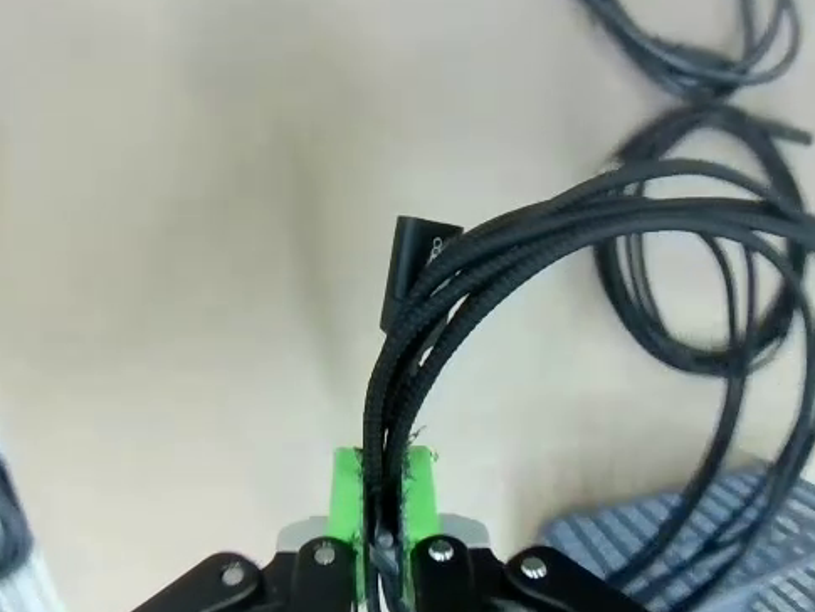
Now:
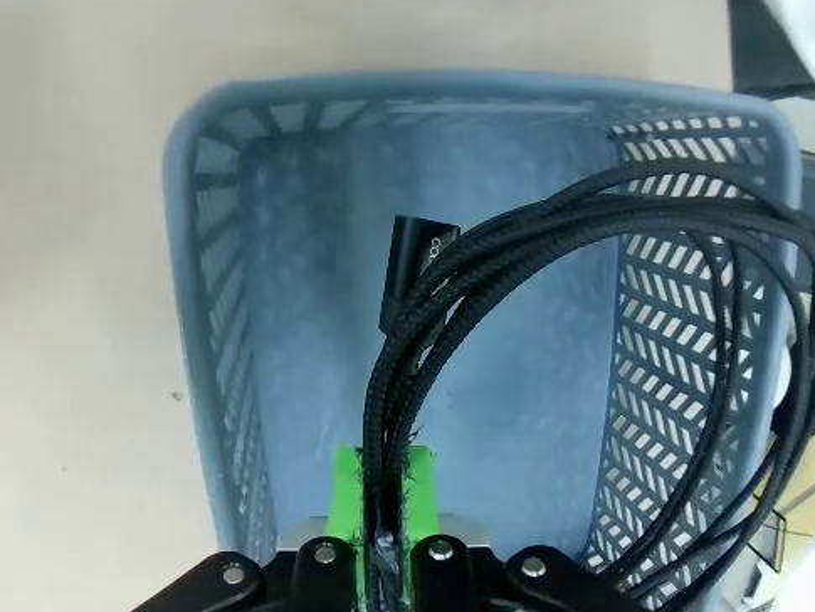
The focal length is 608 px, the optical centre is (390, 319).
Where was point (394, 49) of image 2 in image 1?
[649, 442]
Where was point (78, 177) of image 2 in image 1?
hidden
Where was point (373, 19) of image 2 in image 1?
[638, 422]
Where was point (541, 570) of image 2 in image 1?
on the gripper
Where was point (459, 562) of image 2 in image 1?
on the gripper
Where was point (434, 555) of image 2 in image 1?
on the gripper
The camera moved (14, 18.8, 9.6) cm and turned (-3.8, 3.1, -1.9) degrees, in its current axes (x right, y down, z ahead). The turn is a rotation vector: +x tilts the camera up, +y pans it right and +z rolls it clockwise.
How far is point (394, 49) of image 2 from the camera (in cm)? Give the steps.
Same point in image 1: (649, 442)
Lens distortion: too large to triangulate
Depth ~ 27.4 cm
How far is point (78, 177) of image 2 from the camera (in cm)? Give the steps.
Same point in image 1: hidden, so can't triangulate
Depth ~ 26.2 cm
